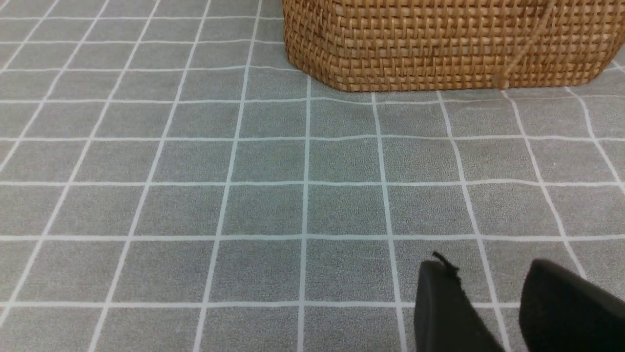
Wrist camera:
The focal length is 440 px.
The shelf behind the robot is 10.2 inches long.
is pixel (253, 168) further away than 5.5 in from cam
=> Yes
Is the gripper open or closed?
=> slightly open
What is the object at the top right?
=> a brown wicker basket
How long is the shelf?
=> 10.2 inches
Find the depth of pixel (63, 312). (Unit: inches)
=> Pixel (63, 312) lies at roughly 8.5 in from the camera.
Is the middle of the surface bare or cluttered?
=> The middle of the surface is bare.
Please report the distance between the lens and the basket @ (439, 43). (Unit: inches)
=> The basket @ (439, 43) sits 11.7 in from the camera.
Which is nearer to the camera, would you say: pixel (120, 140) or pixel (78, 304)?
=> Weighing pixel (120, 140) against pixel (78, 304) for camera distance, the nearer is pixel (78, 304).
